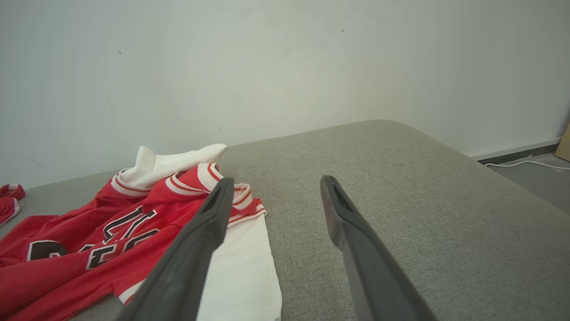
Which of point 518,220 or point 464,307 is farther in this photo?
point 518,220

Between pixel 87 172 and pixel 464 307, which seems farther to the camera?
pixel 87 172

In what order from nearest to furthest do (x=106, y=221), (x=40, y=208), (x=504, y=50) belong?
(x=106, y=221) → (x=40, y=208) → (x=504, y=50)

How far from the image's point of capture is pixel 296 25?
0.524 m

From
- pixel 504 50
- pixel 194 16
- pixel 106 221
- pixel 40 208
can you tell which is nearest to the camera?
pixel 106 221

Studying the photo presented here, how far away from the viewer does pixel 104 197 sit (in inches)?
10.18

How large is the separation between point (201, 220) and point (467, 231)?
251mm

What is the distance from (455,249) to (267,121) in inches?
20.04

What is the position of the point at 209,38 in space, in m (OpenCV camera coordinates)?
(-0.178, -0.293, 0.516)

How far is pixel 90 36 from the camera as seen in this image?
487 mm

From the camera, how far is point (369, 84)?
602mm

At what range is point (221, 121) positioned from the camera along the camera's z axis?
0.605 metres

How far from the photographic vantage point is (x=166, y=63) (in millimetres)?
530

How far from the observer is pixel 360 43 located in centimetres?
55.4

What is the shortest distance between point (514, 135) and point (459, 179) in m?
0.738

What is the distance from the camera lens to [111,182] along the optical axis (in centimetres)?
25.7

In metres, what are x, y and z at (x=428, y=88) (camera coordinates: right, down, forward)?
(0.421, -0.209, 0.622)

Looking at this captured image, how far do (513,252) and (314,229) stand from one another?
17.7cm

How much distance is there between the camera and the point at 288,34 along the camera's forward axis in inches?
20.86

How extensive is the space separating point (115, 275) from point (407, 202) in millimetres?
317

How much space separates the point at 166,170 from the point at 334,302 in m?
0.233

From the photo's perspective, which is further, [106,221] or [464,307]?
[106,221]

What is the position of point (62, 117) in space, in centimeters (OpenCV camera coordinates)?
(-58.9, -11.4, 55.4)
